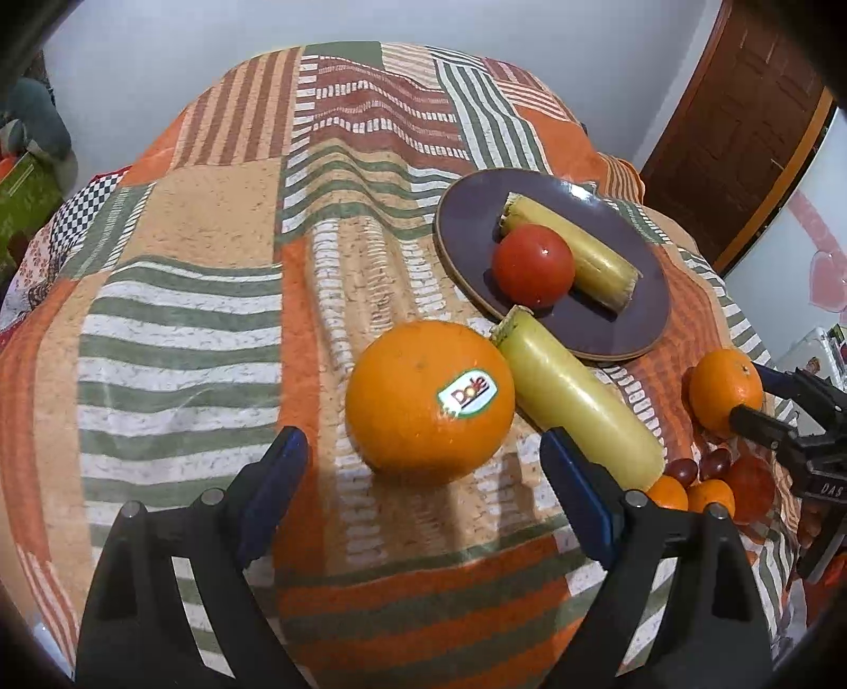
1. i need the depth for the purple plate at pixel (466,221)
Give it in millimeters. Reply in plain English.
The purple plate at pixel (466,221) has a depth from the camera of 212mm.
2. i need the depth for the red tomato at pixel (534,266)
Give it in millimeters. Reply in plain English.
The red tomato at pixel (534,266) has a depth from the camera of 161mm.
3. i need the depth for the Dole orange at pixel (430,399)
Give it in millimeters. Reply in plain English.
The Dole orange at pixel (430,399) has a depth from the camera of 102mm.
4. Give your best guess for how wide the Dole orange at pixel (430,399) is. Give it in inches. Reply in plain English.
Measured across, the Dole orange at pixel (430,399) comes to 2.5in.
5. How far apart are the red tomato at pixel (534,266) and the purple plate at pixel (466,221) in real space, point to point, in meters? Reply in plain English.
The straight-line distance between the red tomato at pixel (534,266) and the purple plate at pixel (466,221) is 0.072m.
